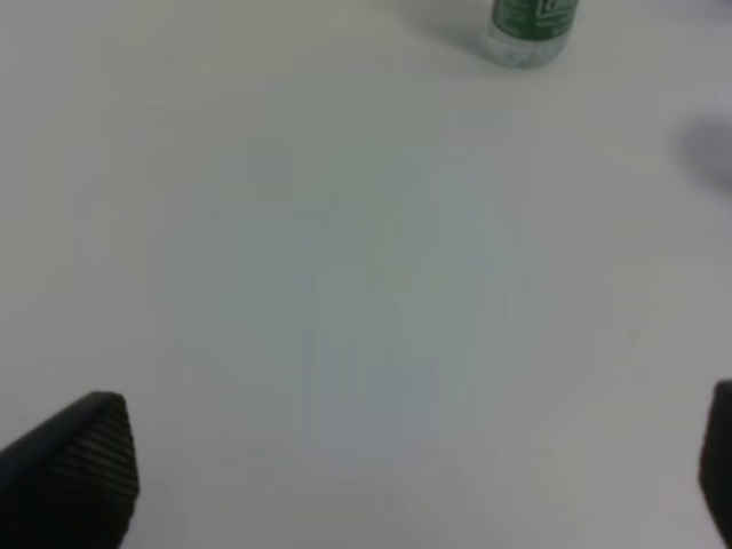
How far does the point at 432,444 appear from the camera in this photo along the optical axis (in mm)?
338

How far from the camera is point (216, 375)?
35.6 cm

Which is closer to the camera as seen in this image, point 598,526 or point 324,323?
point 598,526

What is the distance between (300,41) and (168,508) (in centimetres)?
36.5

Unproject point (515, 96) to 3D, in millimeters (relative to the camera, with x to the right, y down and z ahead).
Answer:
(103, -132, 505)

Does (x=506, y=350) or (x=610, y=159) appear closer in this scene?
(x=506, y=350)

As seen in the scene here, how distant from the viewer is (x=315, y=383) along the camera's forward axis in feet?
1.166

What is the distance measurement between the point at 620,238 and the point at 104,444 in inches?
14.67

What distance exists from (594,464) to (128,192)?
310 mm

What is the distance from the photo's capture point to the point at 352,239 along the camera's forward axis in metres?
0.417

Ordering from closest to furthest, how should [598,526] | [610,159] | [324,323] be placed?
[598,526] → [324,323] → [610,159]

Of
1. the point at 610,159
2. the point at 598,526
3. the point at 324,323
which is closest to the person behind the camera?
the point at 598,526

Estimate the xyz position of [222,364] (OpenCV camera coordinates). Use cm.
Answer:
(-7.8, 4.4, 36.0)

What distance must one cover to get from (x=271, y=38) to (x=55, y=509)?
1.611ft

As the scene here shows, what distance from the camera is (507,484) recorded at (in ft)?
1.072

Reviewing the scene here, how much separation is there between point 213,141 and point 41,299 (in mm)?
152

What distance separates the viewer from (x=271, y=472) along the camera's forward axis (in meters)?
0.325

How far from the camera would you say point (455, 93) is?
505 mm

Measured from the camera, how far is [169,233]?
41.4 cm

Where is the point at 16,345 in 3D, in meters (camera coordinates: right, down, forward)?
(-0.183, 0.035, 0.361)

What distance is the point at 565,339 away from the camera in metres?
0.380

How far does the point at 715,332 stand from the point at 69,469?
1.205 ft
